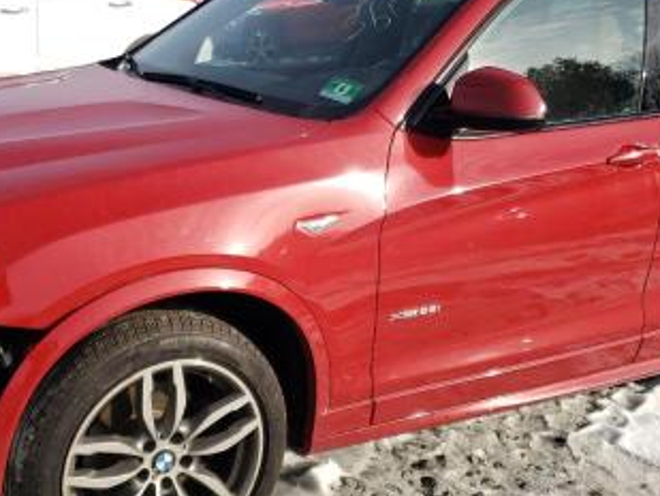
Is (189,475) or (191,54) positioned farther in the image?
(191,54)

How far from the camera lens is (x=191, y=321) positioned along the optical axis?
8.99 ft

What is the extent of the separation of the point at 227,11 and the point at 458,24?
1.11 meters

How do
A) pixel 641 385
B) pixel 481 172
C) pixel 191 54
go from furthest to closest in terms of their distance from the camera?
pixel 641 385
pixel 191 54
pixel 481 172

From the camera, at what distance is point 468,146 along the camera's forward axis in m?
3.14

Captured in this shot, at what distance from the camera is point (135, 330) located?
2661 millimetres

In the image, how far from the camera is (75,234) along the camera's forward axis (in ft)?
8.40

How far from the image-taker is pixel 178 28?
161 inches

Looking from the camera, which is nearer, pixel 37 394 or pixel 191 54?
pixel 37 394

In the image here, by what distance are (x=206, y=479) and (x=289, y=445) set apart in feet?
1.24

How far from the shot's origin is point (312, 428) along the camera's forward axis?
122 inches

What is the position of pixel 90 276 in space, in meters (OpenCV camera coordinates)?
(-0.59, 0.07, 2.56)

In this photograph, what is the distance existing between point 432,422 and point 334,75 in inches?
44.9

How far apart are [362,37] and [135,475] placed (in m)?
1.55

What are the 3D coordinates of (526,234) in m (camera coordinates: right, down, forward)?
(0.61, -0.04, 3.27)

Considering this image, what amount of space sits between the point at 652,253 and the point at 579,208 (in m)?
0.43

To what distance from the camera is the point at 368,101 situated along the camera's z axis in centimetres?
309

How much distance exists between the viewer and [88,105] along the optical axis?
3.32 meters

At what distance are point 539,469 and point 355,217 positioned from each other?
1375 mm

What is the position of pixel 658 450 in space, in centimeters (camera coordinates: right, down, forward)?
(123, 75, 394)

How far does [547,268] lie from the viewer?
3366mm

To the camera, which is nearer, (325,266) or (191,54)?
(325,266)

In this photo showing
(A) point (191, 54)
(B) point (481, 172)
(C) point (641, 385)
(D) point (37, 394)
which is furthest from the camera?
(C) point (641, 385)
